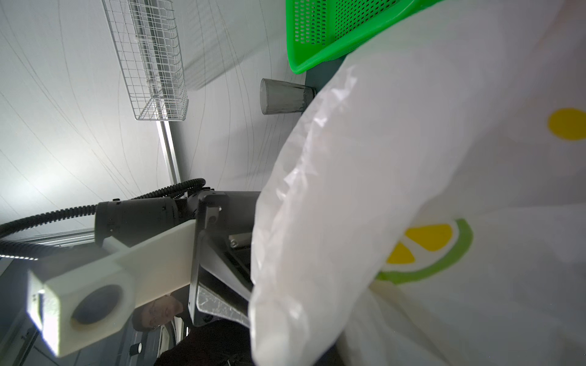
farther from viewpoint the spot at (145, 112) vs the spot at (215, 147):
spot at (215, 147)
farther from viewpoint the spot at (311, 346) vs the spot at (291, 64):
spot at (291, 64)
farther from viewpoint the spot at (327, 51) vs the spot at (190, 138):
spot at (190, 138)
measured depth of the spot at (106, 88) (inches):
19.9
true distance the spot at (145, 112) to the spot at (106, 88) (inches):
3.5
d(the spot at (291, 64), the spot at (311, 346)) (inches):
19.0
